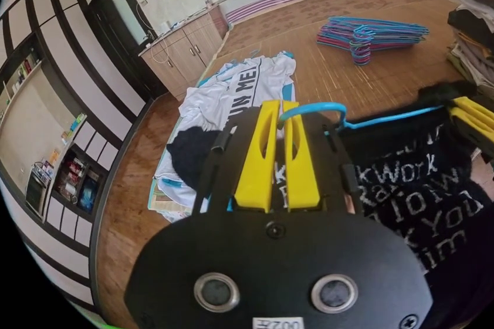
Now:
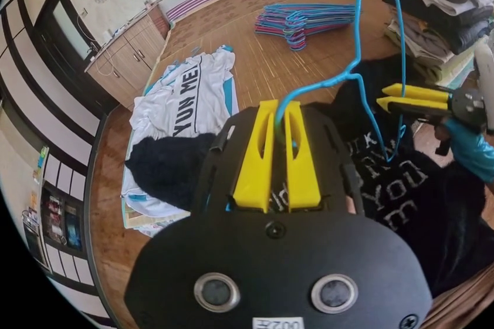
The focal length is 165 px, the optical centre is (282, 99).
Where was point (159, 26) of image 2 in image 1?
[218, 26]
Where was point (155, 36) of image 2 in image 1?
[214, 34]
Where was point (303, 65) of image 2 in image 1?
[366, 81]
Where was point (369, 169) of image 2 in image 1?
[431, 195]
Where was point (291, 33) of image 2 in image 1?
[357, 46]
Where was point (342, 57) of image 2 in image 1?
[407, 77]
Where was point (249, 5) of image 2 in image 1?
[310, 16]
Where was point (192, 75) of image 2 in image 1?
[249, 75]
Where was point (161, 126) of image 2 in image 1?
[211, 119]
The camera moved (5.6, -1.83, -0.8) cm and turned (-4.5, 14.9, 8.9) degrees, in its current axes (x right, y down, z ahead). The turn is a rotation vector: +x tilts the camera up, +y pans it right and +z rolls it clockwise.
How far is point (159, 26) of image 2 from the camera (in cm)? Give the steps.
In image 1: (218, 26)
Lens distortion: too large to triangulate
Estimated depth ≈ 130.5 cm
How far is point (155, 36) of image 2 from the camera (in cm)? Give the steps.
In image 1: (214, 34)
Lens distortion: too large to triangulate
Estimated depth ≈ 128.4 cm
